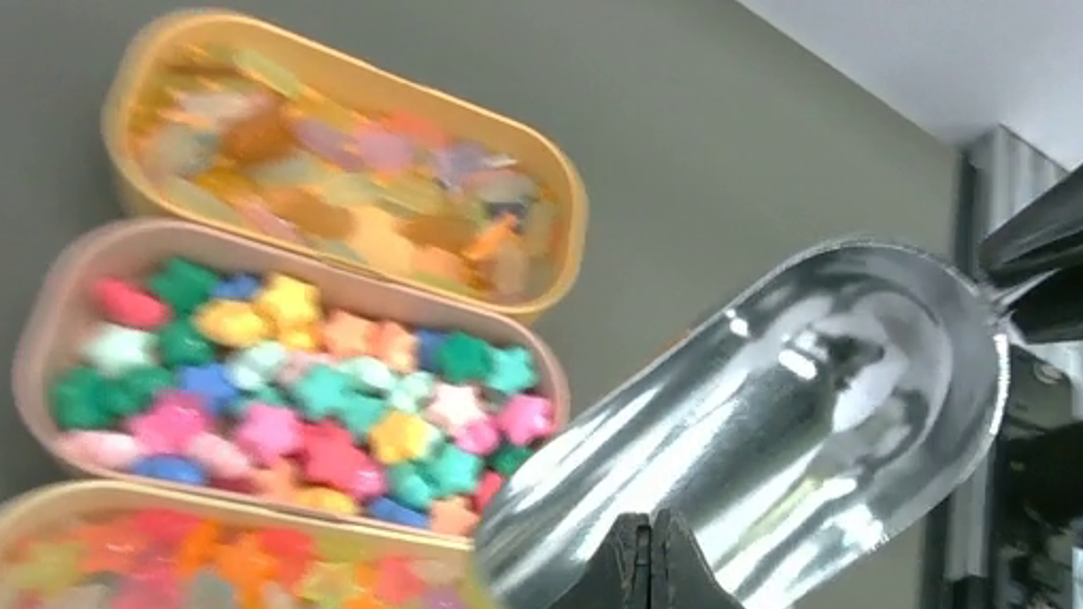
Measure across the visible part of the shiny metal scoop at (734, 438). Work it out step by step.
True span ≈ 5.3 cm
Opposite edges: (670, 352), (833, 571)
Span in pixels = √((833 − 670)² + (571 − 352)²) = 273 px
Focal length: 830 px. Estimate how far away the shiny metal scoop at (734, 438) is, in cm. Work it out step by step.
Distance = focal length × true span ÷ span in pixels = 830 × 5.3 ÷ 273 = 16.1 cm
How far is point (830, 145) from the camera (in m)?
0.57
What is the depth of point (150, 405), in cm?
30.6
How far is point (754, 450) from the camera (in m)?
0.16
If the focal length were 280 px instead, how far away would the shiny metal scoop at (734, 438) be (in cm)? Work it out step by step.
Distance = focal length × true span ÷ span in pixels = 280 × 5.3 ÷ 273 = 5.4 cm
